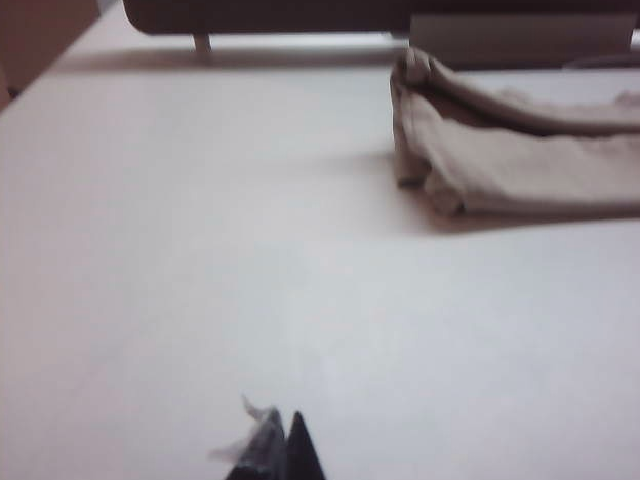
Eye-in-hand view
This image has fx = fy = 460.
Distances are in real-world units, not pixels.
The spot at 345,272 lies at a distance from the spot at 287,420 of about 11.6 cm.
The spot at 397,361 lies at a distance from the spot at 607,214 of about 23.7 cm.
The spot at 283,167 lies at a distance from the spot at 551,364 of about 28.0 cm.
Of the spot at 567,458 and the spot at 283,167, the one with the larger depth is the spot at 283,167.
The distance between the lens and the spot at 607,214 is 37.3 cm.
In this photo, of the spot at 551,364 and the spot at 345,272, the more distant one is the spot at 345,272.
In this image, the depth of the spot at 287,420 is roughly 23.3 cm.
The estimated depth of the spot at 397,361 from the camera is 26.1 cm.
